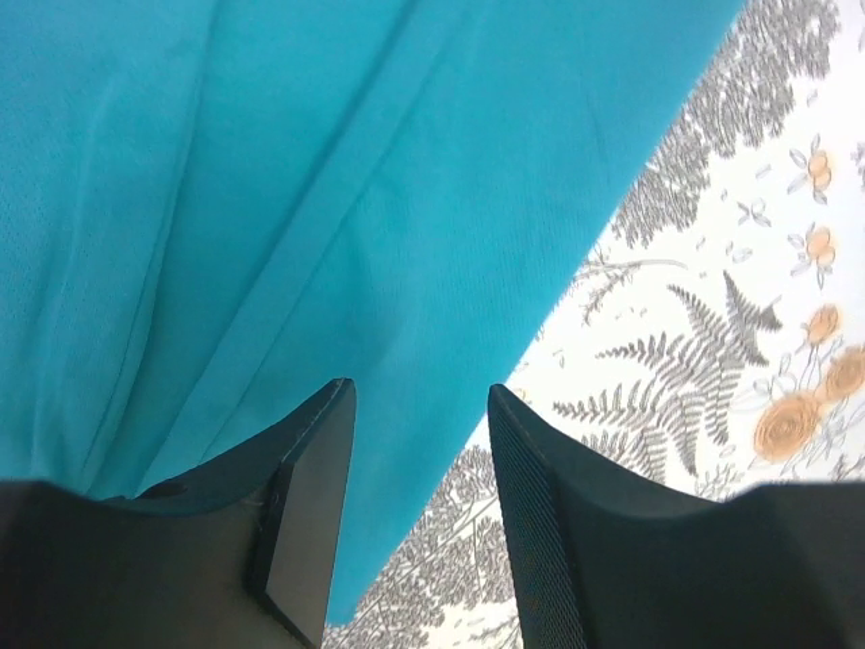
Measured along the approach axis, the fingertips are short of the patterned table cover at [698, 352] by 6.8 cm.
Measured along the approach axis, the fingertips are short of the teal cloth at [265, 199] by 6.7 cm.
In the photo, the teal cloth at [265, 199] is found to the left of the gripper.
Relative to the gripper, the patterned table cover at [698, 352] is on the right.
